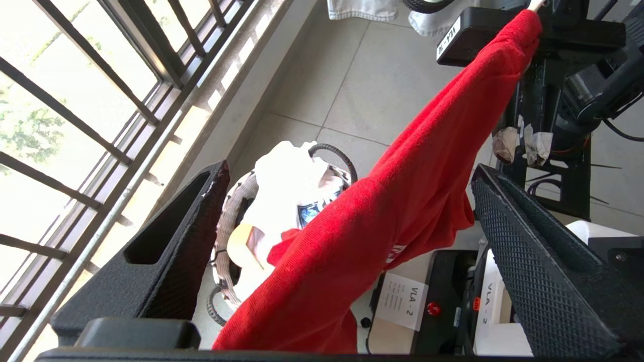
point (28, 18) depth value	59.6 cm
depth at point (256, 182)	81.0 cm
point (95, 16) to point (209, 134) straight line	38.3 cm
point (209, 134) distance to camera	98.8 cm
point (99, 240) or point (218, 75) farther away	point (218, 75)
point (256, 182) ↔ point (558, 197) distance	63.6 cm
